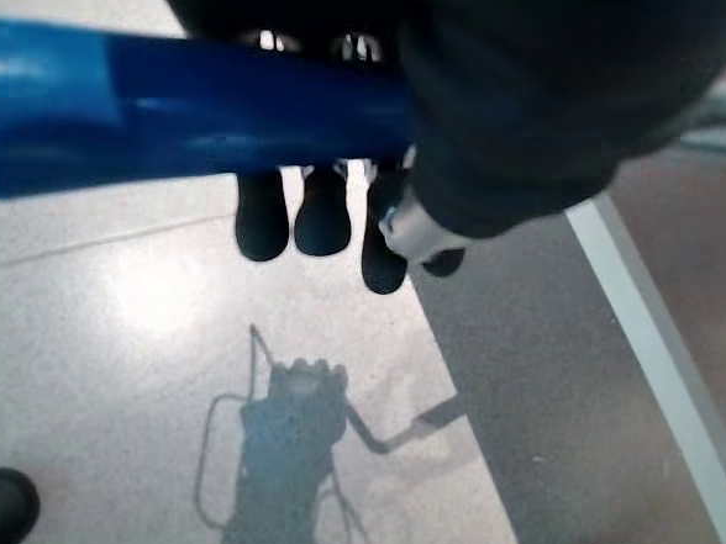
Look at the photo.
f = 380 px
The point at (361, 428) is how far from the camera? Roughly 40.9 cm.
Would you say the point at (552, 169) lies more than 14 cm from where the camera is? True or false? False.
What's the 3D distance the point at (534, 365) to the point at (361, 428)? Roughly 24.8 cm.
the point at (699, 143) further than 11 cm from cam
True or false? True.
